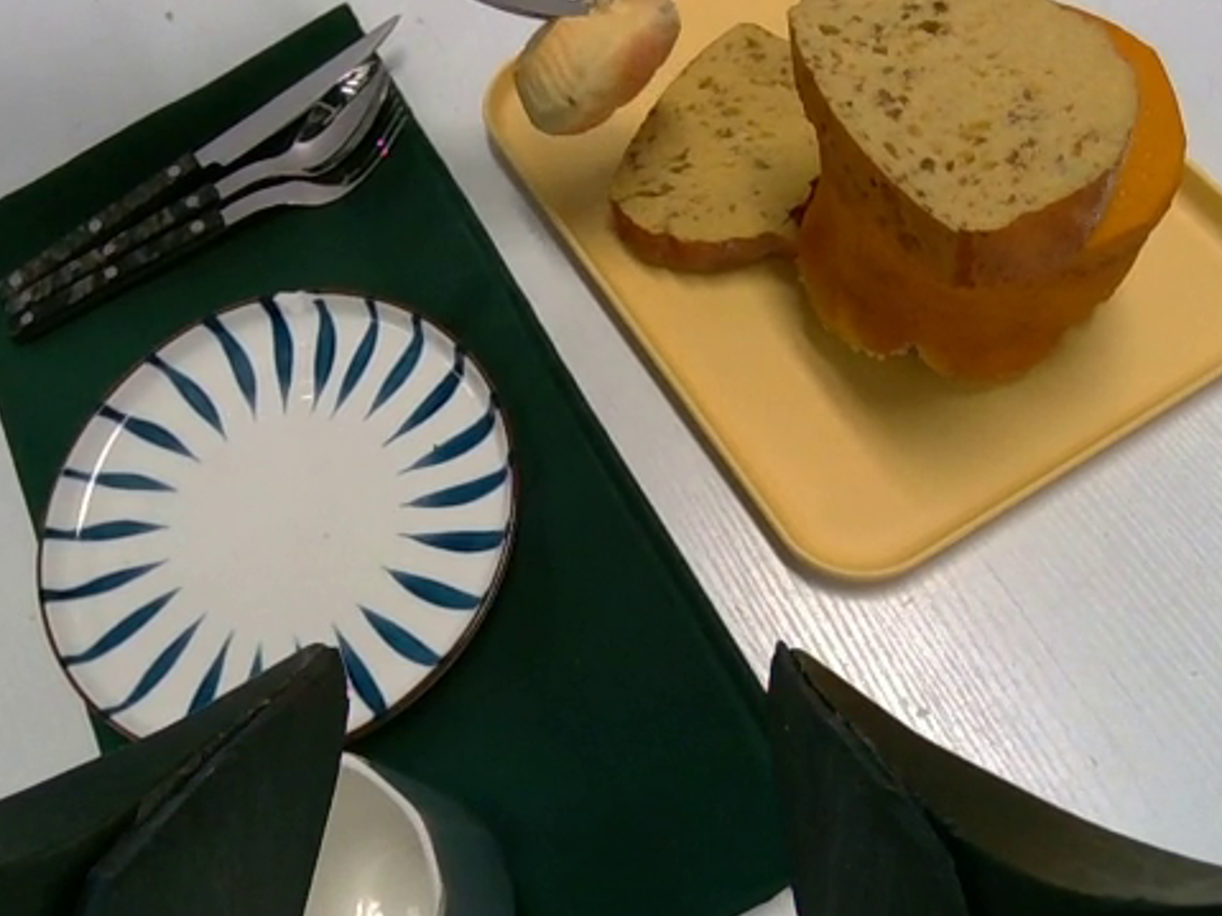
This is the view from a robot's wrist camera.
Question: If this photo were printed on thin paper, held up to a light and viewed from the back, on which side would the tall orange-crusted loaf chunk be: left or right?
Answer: left

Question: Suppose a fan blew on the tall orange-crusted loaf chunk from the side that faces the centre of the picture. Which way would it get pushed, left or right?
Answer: right

